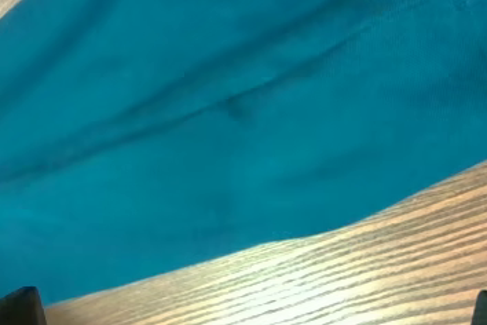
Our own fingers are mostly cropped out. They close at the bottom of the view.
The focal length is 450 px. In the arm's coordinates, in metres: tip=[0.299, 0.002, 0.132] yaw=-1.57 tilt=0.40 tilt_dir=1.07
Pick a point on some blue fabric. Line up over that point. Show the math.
Blue fabric: pixel (274, 58)
Going straight down, the gripper lands at: (366, 155)
Error right in the picture ≈ -0.049 m
Error up in the picture ≈ 0.046 m
Picture right, in the arm's axes = (cos(yaw), sin(yaw)) = (cos(-1.57), sin(-1.57)) = (0.001, -1.000)
Picture up, in the arm's axes = (-sin(yaw), cos(yaw)) = (1.000, 0.001)
Move = error right × picture right + error up × picture up = -0.049 × (0.001, -1.000) + 0.046 × (1.000, 0.001) = (0.046, 0.049) m
Target = tip + move = (0.299, 0.002) + (0.046, 0.049) = (0.345, 0.051) m
Distance to move = √(0.046² + 0.049²) = 0.067 m
Lined up before moving (within 0.02 m)? 0.067 ≥ 0.02, so no
